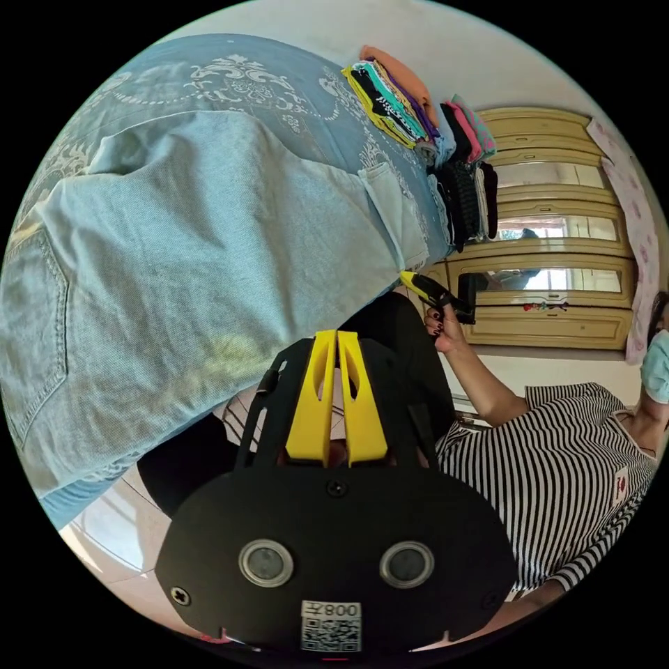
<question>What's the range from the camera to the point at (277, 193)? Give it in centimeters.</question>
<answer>Approx. 23.2 cm.</answer>
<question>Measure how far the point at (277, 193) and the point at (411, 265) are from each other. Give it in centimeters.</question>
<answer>Approx. 45.4 cm.</answer>
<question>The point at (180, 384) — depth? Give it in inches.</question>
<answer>Approx. 6.6 in.</answer>
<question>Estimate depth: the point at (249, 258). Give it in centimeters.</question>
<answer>Approx. 21.2 cm.</answer>
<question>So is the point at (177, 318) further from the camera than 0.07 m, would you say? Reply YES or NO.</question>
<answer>YES.</answer>
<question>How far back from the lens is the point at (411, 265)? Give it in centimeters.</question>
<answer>Approx. 55.7 cm.</answer>
